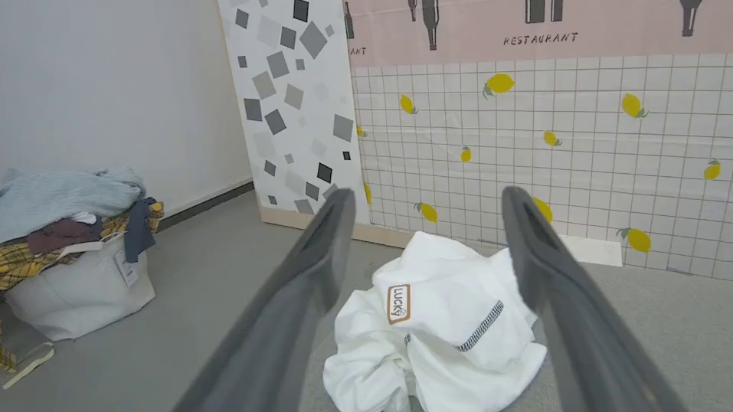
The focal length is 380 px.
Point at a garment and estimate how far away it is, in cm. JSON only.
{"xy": [434, 338], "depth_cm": 32.6}
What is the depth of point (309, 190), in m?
1.39
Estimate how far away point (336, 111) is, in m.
1.22
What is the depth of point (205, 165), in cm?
171.8
